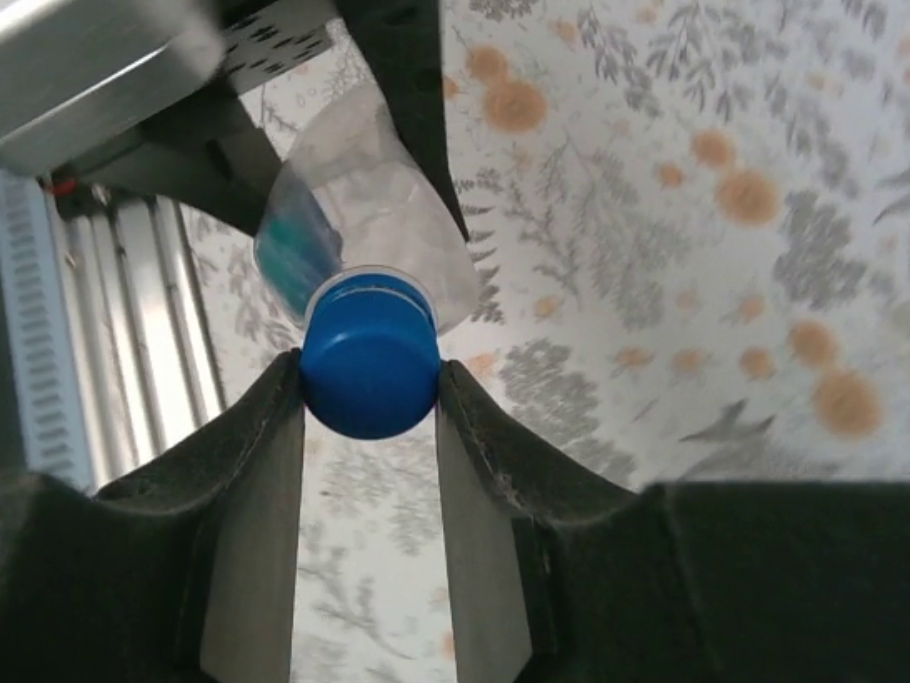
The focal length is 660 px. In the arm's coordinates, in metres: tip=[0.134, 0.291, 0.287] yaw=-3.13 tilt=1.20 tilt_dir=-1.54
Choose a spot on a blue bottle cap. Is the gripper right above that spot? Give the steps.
Blue bottle cap: at (369, 363)
Going straight down, the gripper lands at: (373, 369)
Error right in the image ≈ 0.000 m
Error up in the image ≈ -0.002 m
Image right, in the arm's axes = (cos(yaw), sin(yaw)) = (cos(-3.13), sin(-3.13)) = (-1.000, -0.012)
Image up, in the arm's axes = (-sin(yaw), cos(yaw)) = (0.012, -1.000)
Move = error right * image right + error up * image up = 0.000 * (-1.000, -0.012) + (-0.002) * (0.012, -1.000) = (0.000, 0.002) m
New position = tip + move = (0.134, 0.291) + (0.000, 0.002) = (0.134, 0.293) m
Distance to move = sqrt(0.000^2 + 0.002^2) = 0.002 m
Lined up (within 0.02 m)? 0.002 < 0.02, so yes
